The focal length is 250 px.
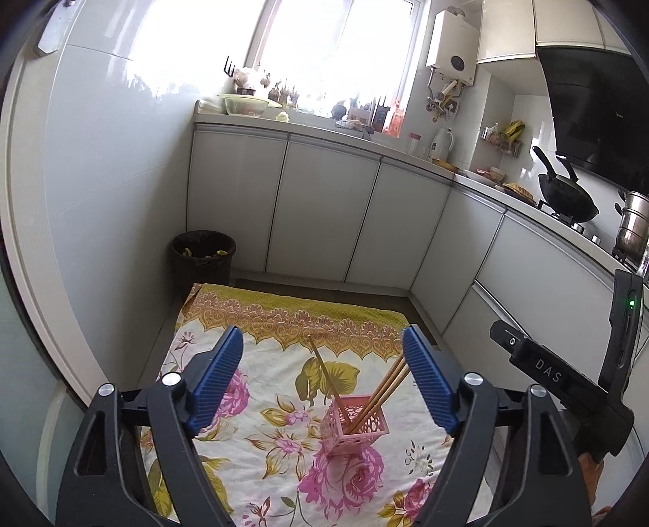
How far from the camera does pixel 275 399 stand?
0.409 meters

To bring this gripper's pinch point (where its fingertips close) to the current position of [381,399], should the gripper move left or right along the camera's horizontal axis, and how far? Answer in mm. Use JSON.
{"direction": "right", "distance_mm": 87}

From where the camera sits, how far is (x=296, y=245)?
3.732 feet

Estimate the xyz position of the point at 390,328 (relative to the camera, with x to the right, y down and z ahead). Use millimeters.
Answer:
(182, 176, 659)

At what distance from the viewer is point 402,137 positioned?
1.436m

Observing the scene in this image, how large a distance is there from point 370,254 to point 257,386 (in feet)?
3.034

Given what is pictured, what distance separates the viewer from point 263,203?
101.3cm

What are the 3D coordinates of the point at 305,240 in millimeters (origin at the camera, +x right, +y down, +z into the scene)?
(-88, -112, 1130)

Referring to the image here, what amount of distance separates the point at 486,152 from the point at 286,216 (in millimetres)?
1314

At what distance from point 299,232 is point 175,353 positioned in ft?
2.579

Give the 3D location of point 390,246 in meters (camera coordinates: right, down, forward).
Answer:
(0.328, -0.093, 1.218)

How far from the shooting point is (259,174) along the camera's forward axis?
0.949 metres

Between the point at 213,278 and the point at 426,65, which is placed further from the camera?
the point at 426,65

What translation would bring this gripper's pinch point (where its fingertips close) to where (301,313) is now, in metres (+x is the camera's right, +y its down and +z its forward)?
(-0.059, 0.087, 0.495)

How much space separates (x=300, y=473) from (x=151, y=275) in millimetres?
741

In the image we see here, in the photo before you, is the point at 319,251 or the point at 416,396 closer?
the point at 416,396

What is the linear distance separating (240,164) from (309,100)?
80.1cm

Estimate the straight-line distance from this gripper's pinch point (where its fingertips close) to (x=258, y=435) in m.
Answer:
0.340

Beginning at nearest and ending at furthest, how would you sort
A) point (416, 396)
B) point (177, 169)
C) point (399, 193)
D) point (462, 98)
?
1. point (416, 396)
2. point (177, 169)
3. point (399, 193)
4. point (462, 98)

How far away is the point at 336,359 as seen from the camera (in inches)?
20.98

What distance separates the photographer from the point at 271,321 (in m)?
0.573

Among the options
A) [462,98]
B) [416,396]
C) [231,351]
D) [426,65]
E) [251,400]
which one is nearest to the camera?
[231,351]

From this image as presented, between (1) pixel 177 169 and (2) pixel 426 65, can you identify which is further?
(2) pixel 426 65

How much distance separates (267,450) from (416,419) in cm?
30.2

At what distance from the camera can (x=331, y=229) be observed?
1.123 m

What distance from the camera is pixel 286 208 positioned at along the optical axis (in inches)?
40.99

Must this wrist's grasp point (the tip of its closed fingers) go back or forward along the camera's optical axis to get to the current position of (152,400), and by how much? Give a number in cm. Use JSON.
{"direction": "back", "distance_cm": 7.3}
